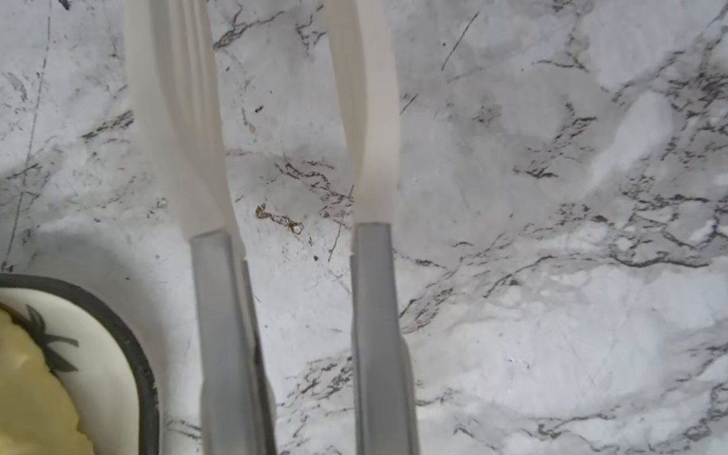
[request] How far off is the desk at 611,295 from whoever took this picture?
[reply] Approx. 18.0 cm
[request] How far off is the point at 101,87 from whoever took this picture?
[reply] Approx. 16.5 cm
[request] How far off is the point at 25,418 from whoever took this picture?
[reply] Approx. 13.1 cm
